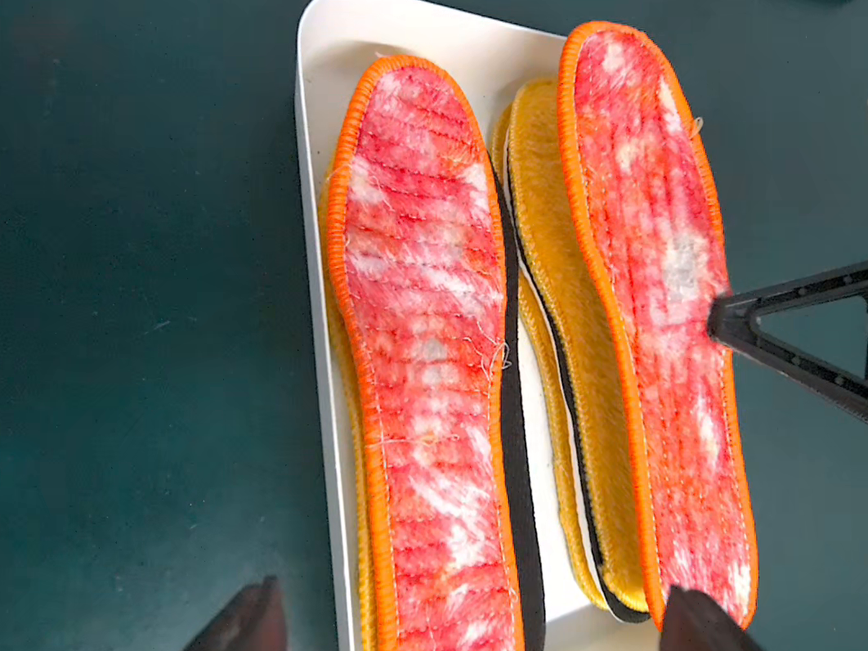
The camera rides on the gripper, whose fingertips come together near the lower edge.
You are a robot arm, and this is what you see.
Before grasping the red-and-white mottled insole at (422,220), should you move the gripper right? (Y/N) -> N
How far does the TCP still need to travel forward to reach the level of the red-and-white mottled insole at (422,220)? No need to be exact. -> about 5 in
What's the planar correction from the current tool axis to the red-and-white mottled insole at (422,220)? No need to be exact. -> left 1 in, then up 1 in
